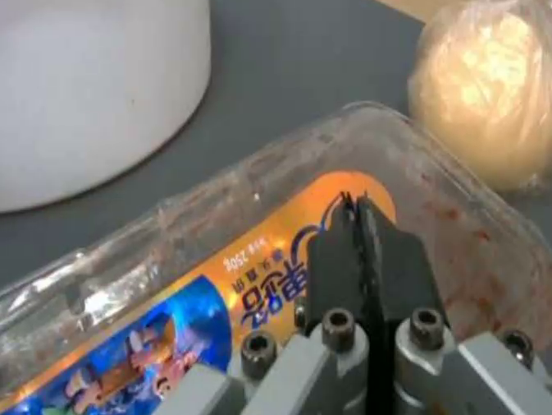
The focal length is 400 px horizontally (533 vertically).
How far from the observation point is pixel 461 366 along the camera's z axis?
74 millimetres

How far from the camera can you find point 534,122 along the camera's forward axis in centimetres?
16.8

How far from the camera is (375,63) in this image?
28.3 centimetres

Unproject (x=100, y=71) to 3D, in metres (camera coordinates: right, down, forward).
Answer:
(-0.082, -0.048, 0.201)

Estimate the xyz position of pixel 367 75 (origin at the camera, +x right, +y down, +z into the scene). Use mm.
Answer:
(65, -69, 274)

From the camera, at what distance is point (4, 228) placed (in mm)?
221

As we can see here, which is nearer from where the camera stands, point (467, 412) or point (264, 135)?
point (467, 412)

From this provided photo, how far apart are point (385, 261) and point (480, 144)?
3.94 inches

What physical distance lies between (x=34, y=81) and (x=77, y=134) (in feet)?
0.090

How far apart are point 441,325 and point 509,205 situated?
0.119 meters

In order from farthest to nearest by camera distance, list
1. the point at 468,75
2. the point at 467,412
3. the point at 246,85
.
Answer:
the point at 246,85, the point at 468,75, the point at 467,412

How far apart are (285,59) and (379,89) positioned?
0.247 feet

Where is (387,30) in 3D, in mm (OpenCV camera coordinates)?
(90, -107, 314)

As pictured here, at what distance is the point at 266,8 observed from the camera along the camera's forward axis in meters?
0.356

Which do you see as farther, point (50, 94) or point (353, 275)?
point (50, 94)

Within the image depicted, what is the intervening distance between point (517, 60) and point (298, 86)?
0.458 feet

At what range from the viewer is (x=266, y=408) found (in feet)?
0.227

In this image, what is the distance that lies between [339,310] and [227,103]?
19.2 cm

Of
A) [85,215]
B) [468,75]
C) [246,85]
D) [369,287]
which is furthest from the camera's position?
[246,85]

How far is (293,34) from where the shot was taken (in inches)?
12.61

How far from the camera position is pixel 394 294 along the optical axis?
0.327 feet

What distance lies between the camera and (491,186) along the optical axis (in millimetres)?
184

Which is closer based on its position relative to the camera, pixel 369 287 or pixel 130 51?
pixel 369 287
